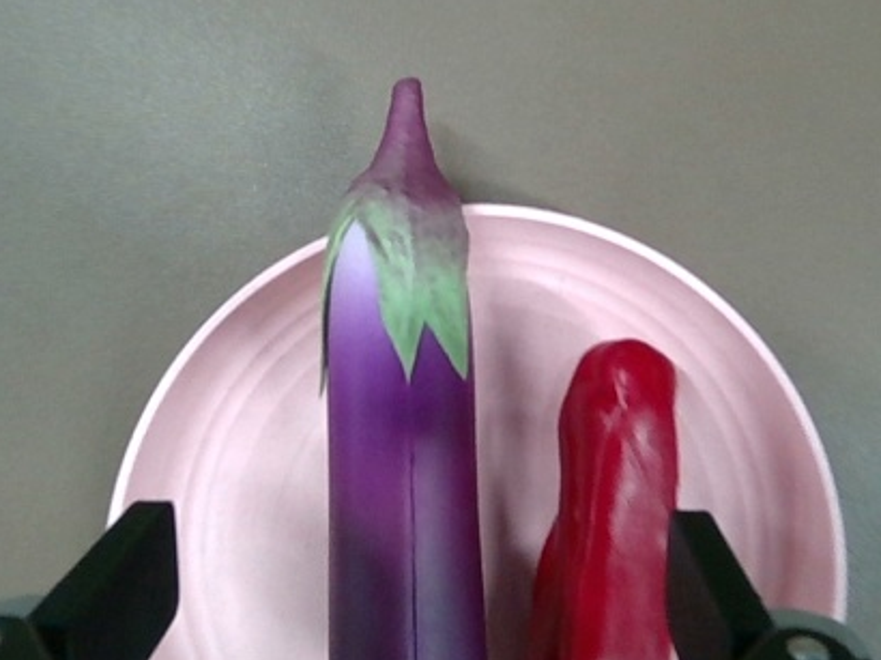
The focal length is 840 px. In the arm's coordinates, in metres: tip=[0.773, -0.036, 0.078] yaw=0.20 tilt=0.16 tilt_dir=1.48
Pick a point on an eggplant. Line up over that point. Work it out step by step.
Eggplant: pixel (405, 491)
Going straight down, the gripper lands at: (425, 526)
Offset right in the picture ≈ -0.004 m
Offset up in the picture ≈ 0.008 m
Picture right, in the arm's axes = (cos(yaw), sin(yaw)) = (cos(0.20), sin(0.20)) = (0.980, 0.199)
Picture up, in the arm's axes = (-sin(yaw), cos(yaw)) = (-0.199, 0.980)
Move = offset right × picture right + offset up × picture up = -0.004 × (0.980, 0.199) + 0.008 × (-0.199, 0.980) = (-0.006, 0.007) m
New position = tip + move = (0.773, -0.036) + (-0.006, 0.007) = (0.767, -0.029) m
Length of the move = √((-0.006)² + 0.007²) = 0.009 m
Lined up already (within 0.02 m)? 0.009 < 0.02, so yes
